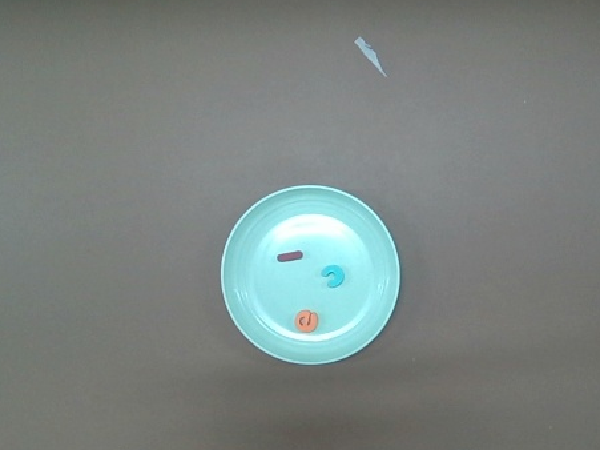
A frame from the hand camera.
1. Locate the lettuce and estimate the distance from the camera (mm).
not in view
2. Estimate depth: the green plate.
579 millimetres
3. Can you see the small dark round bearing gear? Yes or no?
no
